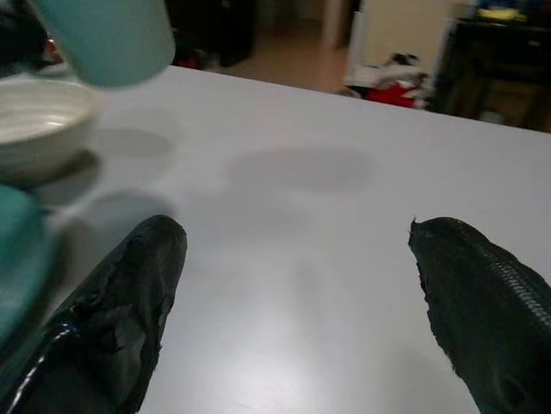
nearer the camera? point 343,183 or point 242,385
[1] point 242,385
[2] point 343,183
1

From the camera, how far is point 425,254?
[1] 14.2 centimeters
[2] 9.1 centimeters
2

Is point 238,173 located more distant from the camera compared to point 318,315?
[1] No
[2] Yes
2

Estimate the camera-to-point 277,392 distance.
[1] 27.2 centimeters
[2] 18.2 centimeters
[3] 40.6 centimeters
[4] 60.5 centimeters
2

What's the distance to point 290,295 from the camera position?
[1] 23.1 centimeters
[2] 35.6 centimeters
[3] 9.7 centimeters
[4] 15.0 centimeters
1

